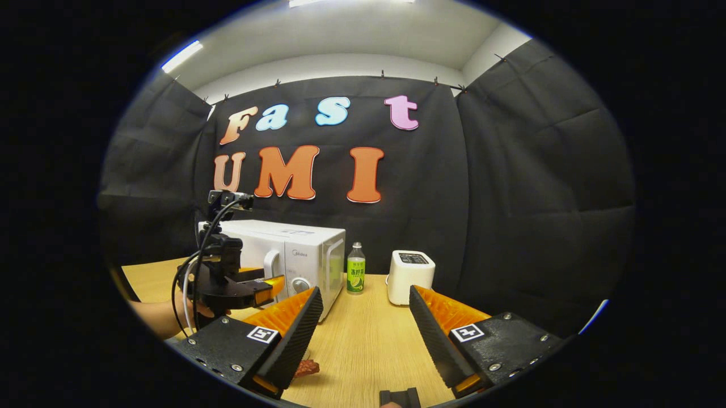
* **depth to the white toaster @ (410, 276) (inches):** 18.8
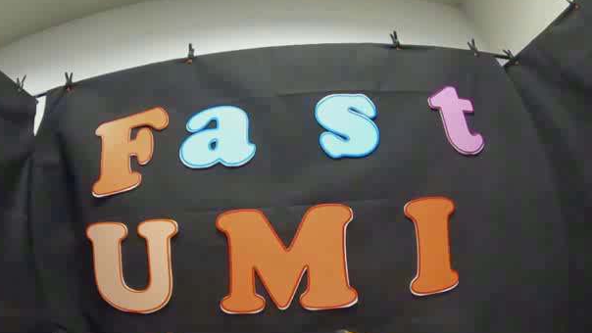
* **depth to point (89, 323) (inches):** 27.0
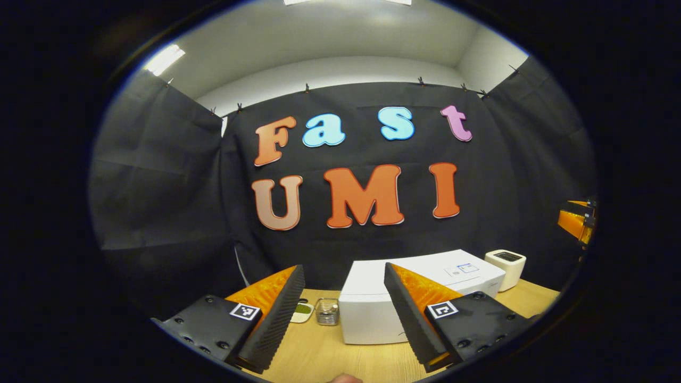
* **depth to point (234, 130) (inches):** 36.9
